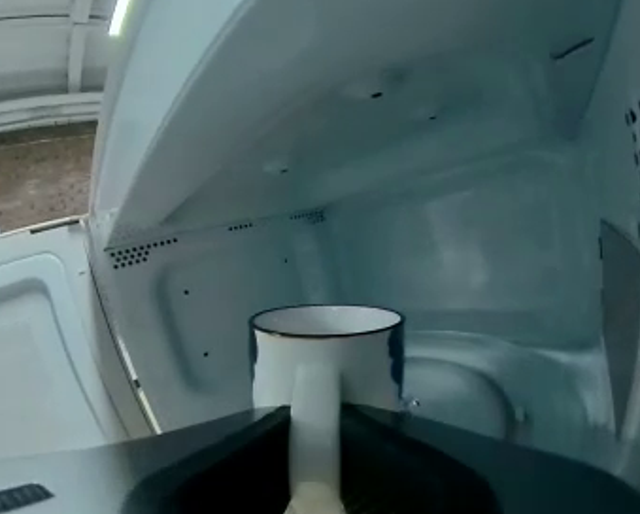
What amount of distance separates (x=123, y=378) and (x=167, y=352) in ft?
0.147

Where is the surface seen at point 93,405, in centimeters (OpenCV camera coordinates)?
(-19.4, 12.5, 18.8)

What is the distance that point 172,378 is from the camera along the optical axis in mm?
229

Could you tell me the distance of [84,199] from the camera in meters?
2.151

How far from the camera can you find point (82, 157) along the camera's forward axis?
2.141 m

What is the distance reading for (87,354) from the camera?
0.627ft

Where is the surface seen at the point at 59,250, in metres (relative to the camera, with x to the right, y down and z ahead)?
(-0.210, -0.007, 0.184)

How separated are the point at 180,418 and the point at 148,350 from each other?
0.234ft

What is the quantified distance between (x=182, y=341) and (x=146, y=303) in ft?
0.159

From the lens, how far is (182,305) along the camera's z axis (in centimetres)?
25.2

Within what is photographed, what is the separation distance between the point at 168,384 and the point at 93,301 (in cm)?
9.8

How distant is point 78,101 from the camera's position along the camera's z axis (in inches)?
70.89

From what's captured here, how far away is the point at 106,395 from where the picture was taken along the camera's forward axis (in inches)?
7.71

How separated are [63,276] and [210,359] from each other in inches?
5.98

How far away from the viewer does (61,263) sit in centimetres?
18.4

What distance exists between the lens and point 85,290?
0.195 meters

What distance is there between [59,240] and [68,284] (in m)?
0.036

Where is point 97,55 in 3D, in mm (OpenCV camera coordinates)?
(-1886, -1732, 1787)
